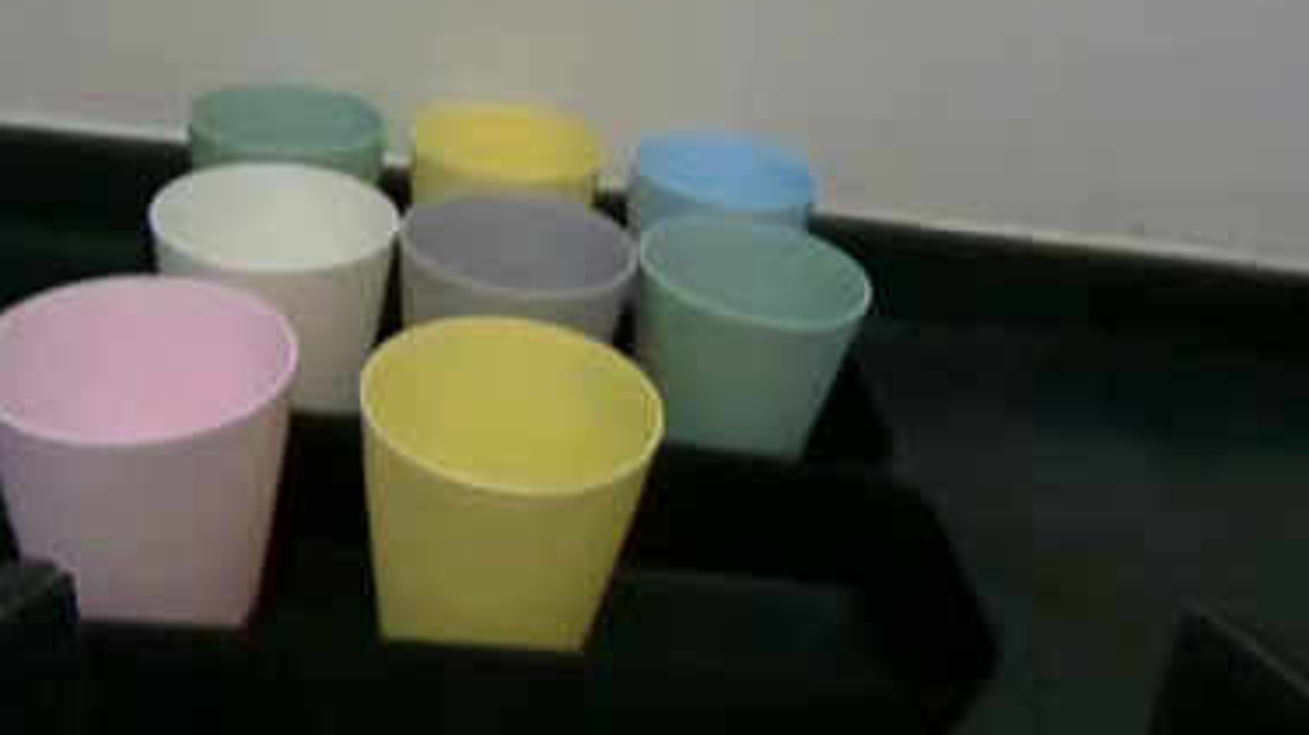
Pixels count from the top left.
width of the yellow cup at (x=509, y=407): 0.06 m
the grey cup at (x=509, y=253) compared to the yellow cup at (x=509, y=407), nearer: The yellow cup
